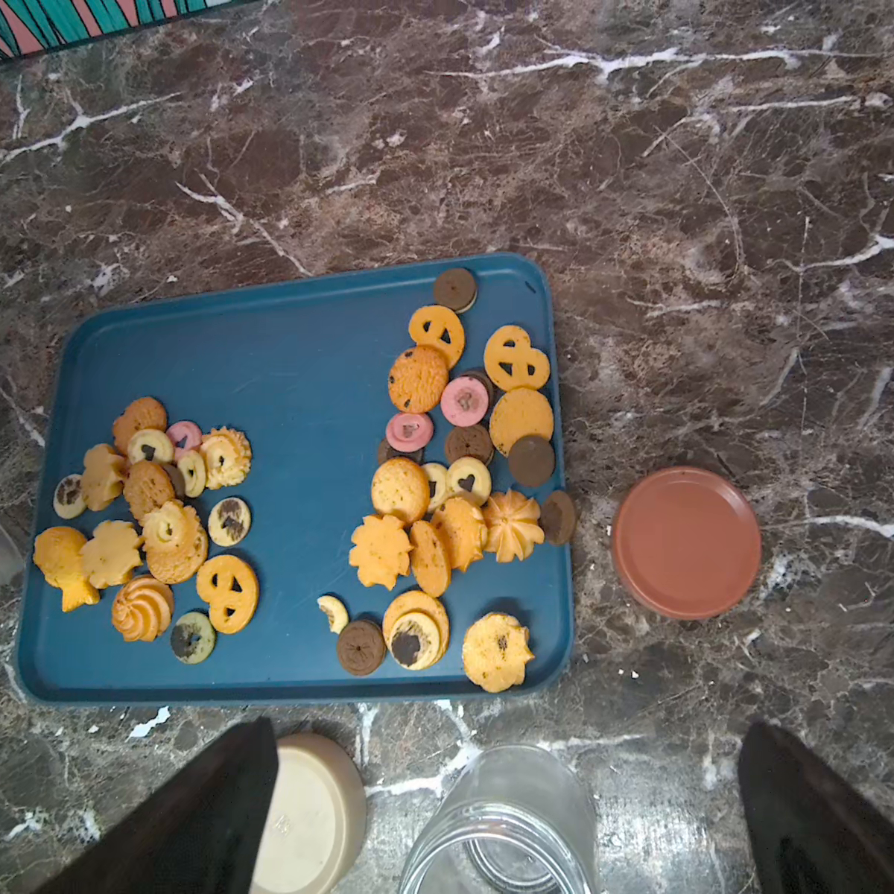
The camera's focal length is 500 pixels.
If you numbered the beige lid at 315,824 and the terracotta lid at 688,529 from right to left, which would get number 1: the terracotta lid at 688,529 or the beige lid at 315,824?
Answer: The terracotta lid.
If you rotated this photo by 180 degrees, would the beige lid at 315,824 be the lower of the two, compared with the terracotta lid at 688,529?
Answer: No.
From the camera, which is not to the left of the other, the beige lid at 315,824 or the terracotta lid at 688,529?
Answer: The terracotta lid.
